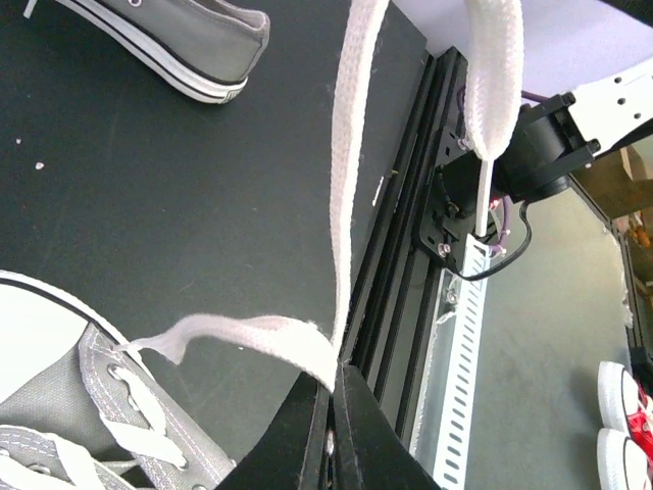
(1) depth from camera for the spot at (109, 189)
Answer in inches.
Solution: About 9.9 in.
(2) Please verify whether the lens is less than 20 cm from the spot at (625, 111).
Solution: no
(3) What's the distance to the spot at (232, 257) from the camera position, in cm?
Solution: Close to 28.6 cm.
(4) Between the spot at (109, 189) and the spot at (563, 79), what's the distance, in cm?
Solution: That's roughly 68.4 cm.
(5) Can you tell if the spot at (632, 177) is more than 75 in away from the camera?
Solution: yes
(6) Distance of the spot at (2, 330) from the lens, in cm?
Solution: The camera is 16.4 cm from the spot at (2, 330).
